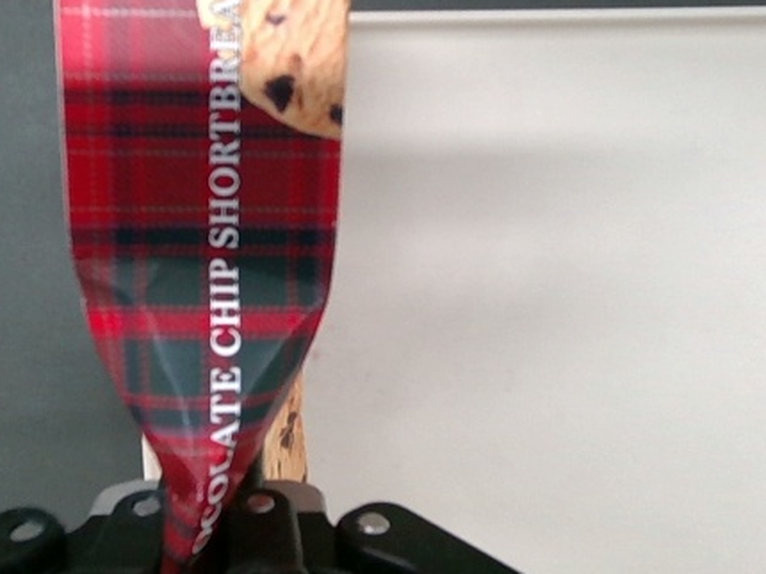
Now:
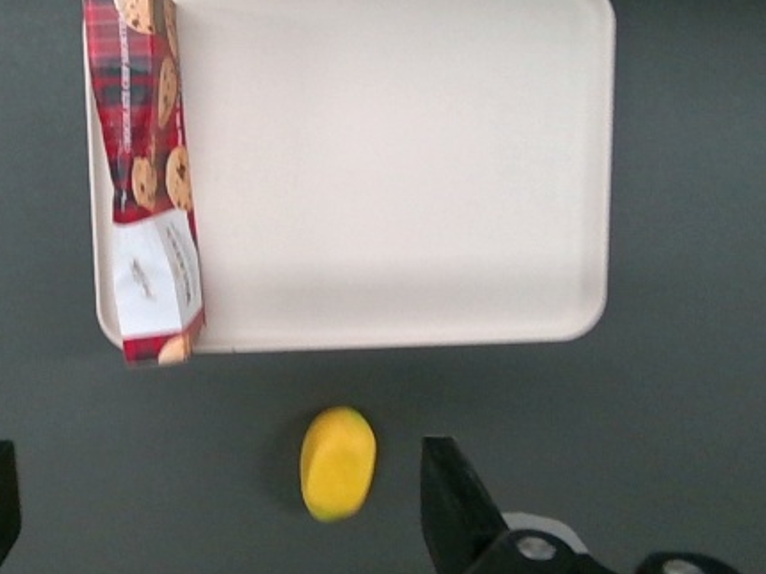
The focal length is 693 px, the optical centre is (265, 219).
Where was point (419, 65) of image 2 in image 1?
[713, 142]
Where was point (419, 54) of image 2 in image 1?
[714, 123]
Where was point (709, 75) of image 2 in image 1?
out of view
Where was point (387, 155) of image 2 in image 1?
[644, 293]
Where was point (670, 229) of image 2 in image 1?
out of view
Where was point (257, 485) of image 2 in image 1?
out of view
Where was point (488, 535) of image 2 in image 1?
on the gripper
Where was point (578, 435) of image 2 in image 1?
out of view
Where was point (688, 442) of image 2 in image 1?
out of view
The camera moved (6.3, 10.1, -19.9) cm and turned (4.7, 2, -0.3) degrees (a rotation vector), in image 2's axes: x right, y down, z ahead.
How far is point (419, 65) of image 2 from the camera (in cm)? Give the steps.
Match in image 1: (713, 142)
Lens distortion: small
Without the rotation = (713, 142) rotated by (-4.7, -2, 0.3) degrees = (677, 202)
Shift in x = 677 − 419 = 258 px
Pixels from centre = 677 − 265 = 412 px
Depth = (focal length × move right − pixels from centre × move ahead) / shift = (693 × 6.3 − 412 × (-19.9)) / 258 = (4365.9 − (-8198.8)) / 258 = 12564.7 / 258 = 48.7 cm
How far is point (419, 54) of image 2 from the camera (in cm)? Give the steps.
Match in image 1: (714, 123)
Lens distortion: small
Without the rotation = (714, 123) rotated by (-4.7, -2, 0.3) degrees = (677, 184)
Shift in x = 677 − 419 = 258 px
Pixels from centre = 677 − 265 = 412 px
Depth = (focal length × move right − pixels from centre × move ahead) / shift = (693 × 6.3 − 412 × (-19.9)) / 258 = (4365.9 − (-8198.8)) / 258 = 12564.7 / 258 = 48.7 cm
